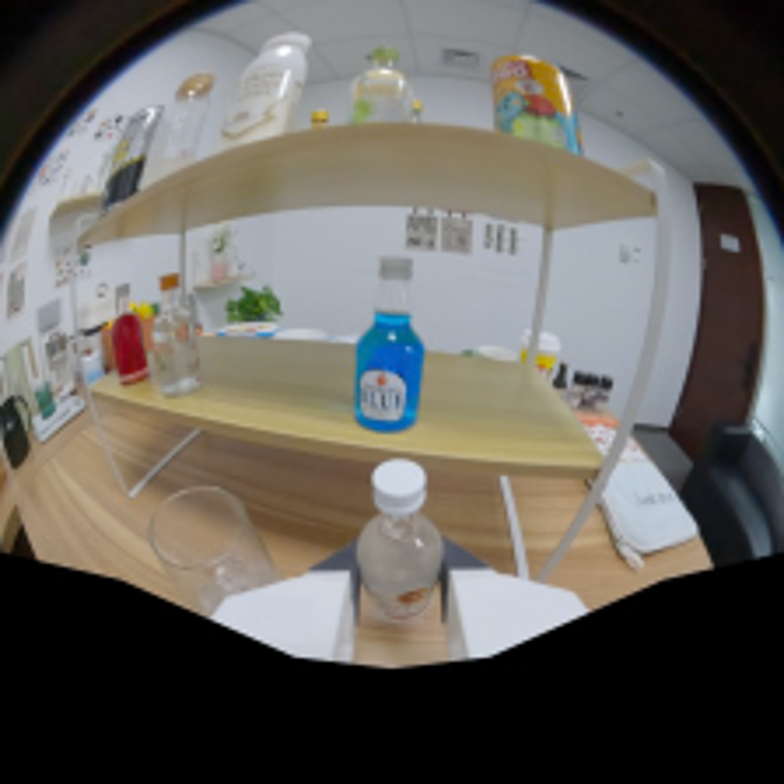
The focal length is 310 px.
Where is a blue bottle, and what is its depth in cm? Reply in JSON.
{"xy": [390, 358], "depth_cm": 16.1}
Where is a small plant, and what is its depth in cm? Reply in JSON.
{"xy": [253, 306], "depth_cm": 131.6}
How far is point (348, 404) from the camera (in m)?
0.212
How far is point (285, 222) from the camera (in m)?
1.762
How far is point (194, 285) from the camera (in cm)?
116.4
